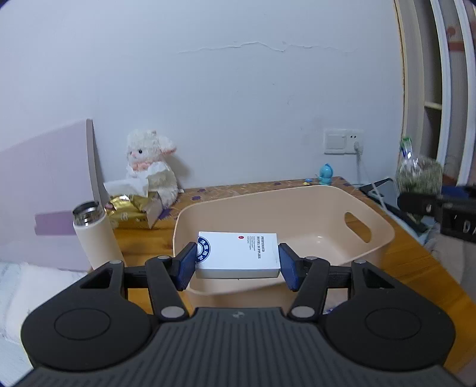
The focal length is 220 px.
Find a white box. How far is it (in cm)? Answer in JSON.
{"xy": [238, 254], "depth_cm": 14.5}
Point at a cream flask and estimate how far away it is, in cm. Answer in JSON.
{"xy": [96, 235], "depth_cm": 29.2}
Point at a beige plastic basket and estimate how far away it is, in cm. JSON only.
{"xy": [383, 235], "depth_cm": 27.4}
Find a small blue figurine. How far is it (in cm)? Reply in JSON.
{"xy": [327, 174], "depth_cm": 68.0}
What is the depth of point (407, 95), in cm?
64.4
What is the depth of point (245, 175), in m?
0.744
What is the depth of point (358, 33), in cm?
55.4
